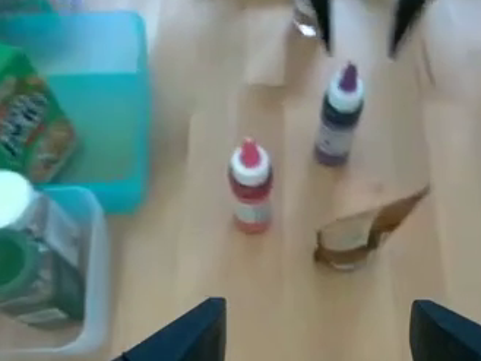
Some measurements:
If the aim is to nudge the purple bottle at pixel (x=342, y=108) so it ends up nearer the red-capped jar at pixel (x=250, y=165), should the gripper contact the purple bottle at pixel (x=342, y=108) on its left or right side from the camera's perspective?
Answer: right
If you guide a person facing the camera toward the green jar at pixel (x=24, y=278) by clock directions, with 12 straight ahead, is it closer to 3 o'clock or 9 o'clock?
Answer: 3 o'clock
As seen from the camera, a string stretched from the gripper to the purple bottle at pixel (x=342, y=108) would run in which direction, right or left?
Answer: right
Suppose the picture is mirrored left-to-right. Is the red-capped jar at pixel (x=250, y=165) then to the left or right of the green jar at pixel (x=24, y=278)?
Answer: left
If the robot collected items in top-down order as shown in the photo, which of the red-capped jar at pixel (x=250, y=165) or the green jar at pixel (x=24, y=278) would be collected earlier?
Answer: the red-capped jar
